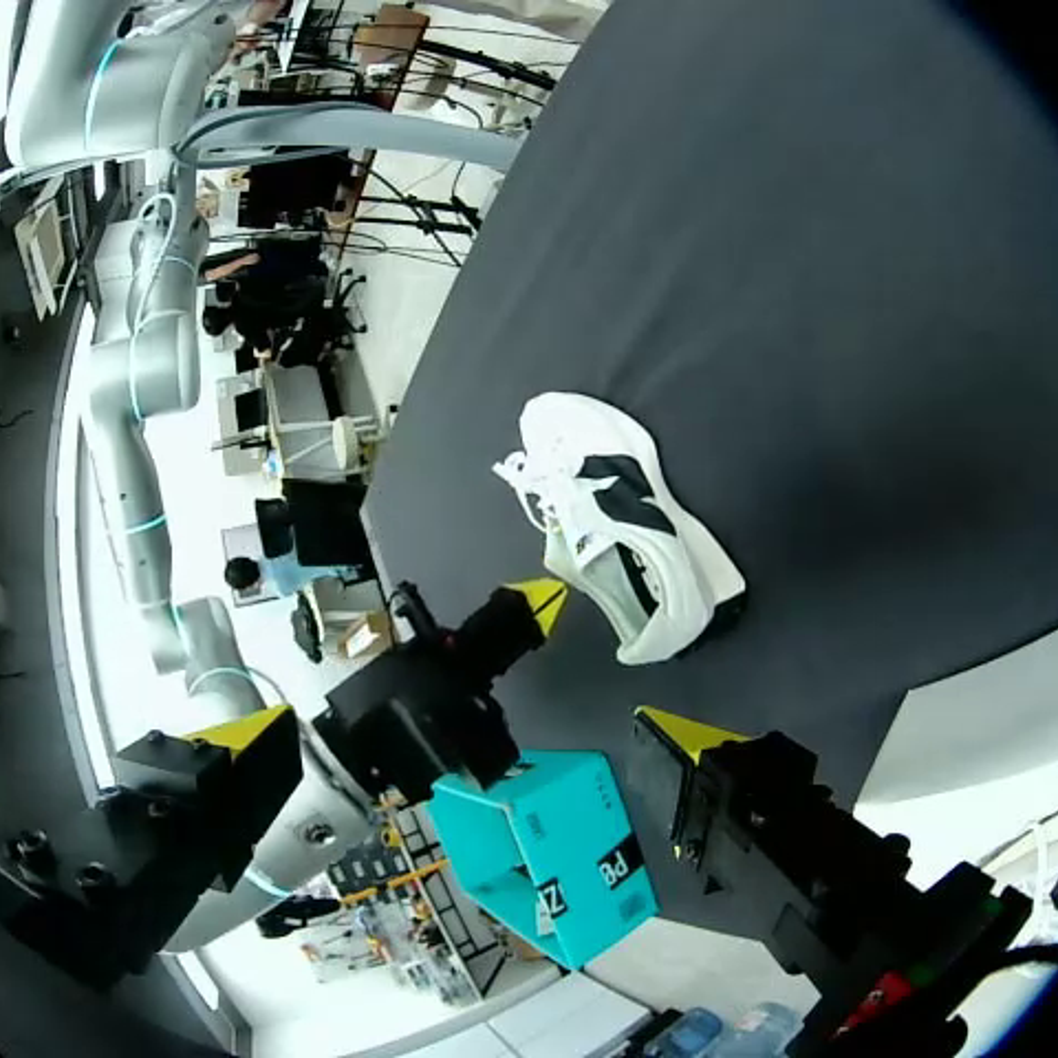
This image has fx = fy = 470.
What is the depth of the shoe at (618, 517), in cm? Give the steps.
Real size ≈ 12.6 cm
Endpoints: (545, 565), (665, 487)
Size in pixels = sqrt((665 - 545)^2 + (565 - 487)^2) = 143 px
Depth = focal length * real size / size in pixels = 470 * 12.6 / 143 = 41.4 cm
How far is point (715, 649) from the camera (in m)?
0.373
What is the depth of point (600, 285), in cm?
39.6
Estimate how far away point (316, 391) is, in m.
3.996
